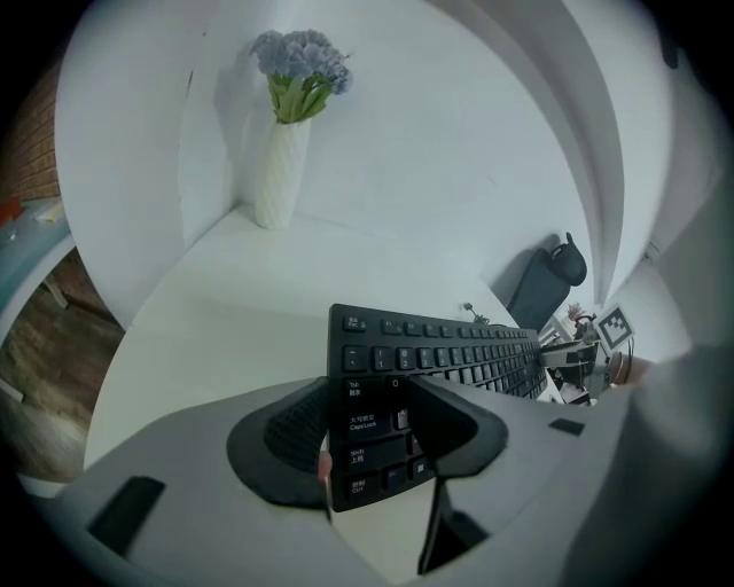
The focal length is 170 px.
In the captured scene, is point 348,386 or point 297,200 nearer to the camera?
point 348,386

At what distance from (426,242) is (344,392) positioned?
483mm

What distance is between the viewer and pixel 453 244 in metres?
0.508

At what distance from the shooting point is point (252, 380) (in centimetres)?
12.2

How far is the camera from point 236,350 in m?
0.132

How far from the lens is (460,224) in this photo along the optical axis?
45.6 centimetres

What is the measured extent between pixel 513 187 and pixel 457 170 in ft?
0.718

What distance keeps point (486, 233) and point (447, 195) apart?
0.219 metres

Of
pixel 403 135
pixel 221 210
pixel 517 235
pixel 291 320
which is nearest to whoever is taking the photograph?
pixel 291 320

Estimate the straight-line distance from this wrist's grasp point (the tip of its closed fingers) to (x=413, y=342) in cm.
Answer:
3.2

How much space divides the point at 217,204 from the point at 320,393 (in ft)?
1.120

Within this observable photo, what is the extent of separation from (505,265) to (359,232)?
63.2cm

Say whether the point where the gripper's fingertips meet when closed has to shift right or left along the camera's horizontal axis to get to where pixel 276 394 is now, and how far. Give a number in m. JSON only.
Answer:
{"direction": "left", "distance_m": 0.054}

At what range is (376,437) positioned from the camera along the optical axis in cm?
9.0

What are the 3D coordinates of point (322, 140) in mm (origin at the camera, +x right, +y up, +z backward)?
(-90, 300, -269)

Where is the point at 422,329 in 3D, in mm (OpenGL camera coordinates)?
(41, -28, -125)

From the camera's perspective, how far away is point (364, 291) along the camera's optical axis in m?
0.265

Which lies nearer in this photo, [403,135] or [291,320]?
[291,320]

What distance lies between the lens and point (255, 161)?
25.3 centimetres

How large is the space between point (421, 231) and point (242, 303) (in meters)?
0.450

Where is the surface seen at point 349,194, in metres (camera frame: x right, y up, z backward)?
(-0.043, 0.223, -0.359)

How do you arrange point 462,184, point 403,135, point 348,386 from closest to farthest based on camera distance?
1. point 348,386
2. point 403,135
3. point 462,184

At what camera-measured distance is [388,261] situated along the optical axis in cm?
36.6

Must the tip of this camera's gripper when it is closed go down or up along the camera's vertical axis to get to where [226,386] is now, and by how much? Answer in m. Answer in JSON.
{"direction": "down", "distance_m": 0.024}

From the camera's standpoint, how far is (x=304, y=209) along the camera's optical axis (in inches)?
14.25

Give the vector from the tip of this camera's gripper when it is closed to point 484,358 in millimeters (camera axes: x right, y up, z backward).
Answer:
(99, -7, -27)
